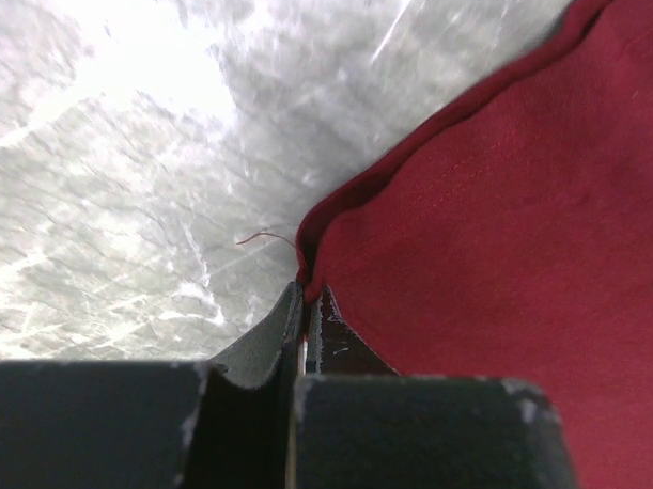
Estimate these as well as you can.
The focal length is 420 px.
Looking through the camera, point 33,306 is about 16 centimeters away.
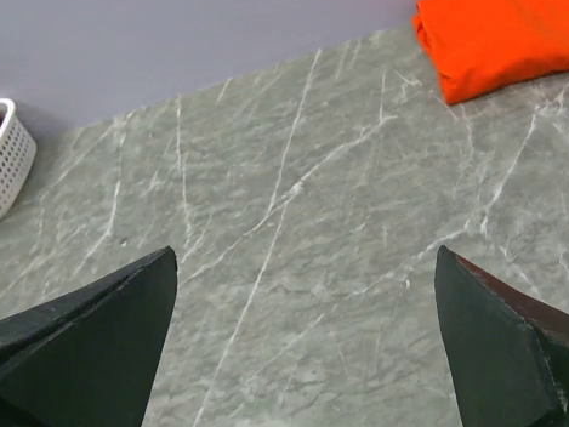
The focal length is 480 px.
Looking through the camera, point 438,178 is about 49 centimeters away.
